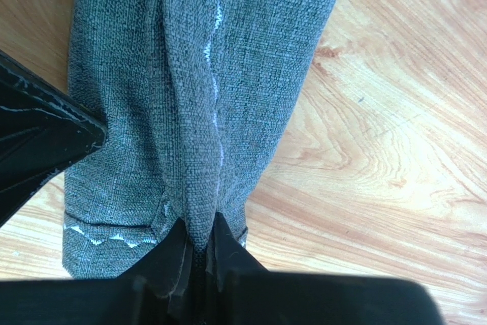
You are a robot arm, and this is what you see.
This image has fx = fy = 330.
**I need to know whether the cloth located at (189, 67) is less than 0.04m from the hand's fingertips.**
nope

